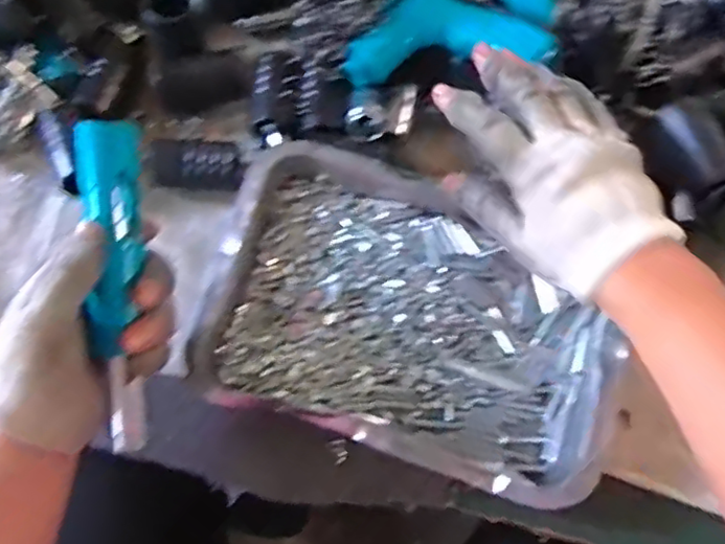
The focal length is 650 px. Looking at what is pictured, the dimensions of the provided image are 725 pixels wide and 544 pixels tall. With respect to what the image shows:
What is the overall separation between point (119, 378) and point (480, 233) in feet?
0.802

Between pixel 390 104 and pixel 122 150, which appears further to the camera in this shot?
pixel 390 104

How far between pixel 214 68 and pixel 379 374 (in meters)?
0.256

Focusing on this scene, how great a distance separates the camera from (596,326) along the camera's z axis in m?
0.406

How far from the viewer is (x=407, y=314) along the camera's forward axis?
0.423 metres

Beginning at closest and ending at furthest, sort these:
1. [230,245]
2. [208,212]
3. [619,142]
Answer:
[619,142] → [230,245] → [208,212]

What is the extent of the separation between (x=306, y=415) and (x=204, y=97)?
25.9 cm

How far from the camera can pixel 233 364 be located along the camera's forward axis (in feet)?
1.330

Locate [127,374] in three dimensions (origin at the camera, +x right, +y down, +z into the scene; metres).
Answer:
(-0.125, 0.054, 0.338)

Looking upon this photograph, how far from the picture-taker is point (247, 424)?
1.336ft

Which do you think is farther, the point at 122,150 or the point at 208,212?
the point at 208,212

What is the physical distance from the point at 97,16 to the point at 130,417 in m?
0.307

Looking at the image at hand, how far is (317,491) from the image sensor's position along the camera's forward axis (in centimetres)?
40.0

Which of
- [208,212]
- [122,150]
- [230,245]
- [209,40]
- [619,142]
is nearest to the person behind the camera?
[122,150]

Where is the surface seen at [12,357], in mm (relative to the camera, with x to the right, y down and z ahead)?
(-167, 41, 303)

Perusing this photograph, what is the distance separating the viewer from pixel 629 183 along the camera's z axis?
34.4 centimetres

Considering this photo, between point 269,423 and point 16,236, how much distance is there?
0.232 meters

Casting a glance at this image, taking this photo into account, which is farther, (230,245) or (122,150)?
(230,245)

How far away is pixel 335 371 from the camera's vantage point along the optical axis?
0.413 m

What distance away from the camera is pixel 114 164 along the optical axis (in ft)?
1.045

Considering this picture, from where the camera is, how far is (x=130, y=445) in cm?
35.5

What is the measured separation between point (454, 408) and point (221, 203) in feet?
0.689

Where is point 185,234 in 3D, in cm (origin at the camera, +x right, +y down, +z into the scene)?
(-12.5, -2.6, 45.3)
